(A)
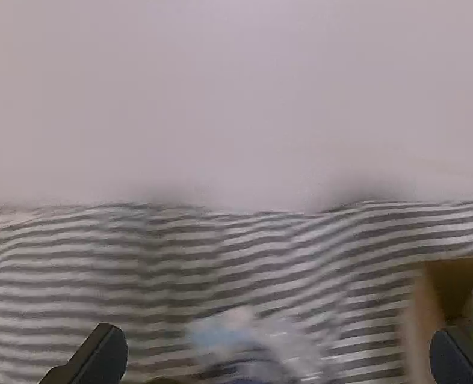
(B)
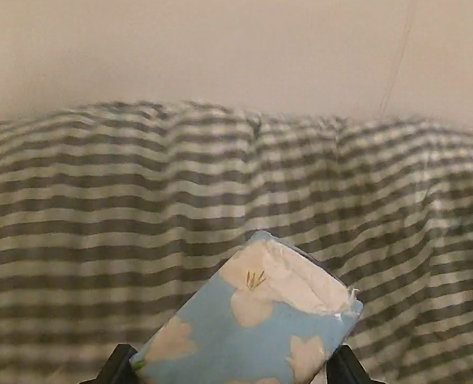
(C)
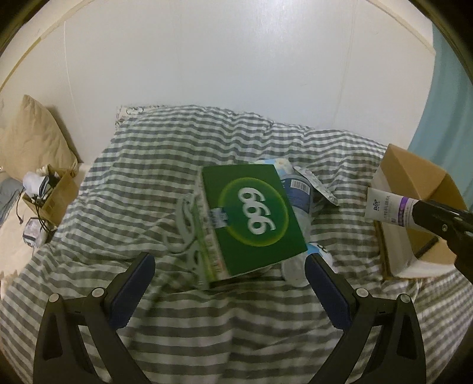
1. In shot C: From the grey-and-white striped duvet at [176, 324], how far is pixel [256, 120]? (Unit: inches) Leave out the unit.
14.0
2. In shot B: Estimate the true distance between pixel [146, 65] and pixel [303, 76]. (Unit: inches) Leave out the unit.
6.0
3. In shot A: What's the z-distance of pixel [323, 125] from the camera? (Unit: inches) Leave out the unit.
17.5
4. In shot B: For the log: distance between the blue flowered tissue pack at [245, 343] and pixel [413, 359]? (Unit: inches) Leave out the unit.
5.6
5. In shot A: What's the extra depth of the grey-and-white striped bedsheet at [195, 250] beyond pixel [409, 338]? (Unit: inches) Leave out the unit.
5.0
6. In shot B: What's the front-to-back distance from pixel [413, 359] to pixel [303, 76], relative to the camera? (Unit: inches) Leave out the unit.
5.8
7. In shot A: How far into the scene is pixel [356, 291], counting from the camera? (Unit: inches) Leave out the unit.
15.6
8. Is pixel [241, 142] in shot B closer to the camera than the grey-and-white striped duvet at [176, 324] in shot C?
No
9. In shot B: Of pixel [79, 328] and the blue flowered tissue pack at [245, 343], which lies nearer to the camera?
blue flowered tissue pack at [245, 343]
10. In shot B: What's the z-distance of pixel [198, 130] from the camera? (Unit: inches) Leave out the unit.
10.4
